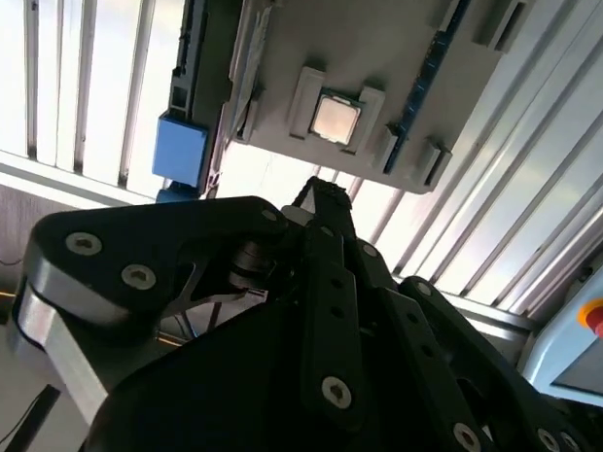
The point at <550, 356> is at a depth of 40.5 cm.
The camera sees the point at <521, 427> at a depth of 8.3 cm.
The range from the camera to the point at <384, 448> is 6.6 cm.
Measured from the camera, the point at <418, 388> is 7.3 cm away.
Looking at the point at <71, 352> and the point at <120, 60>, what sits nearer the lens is the point at <71, 352>.
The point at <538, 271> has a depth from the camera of 39.4 cm.
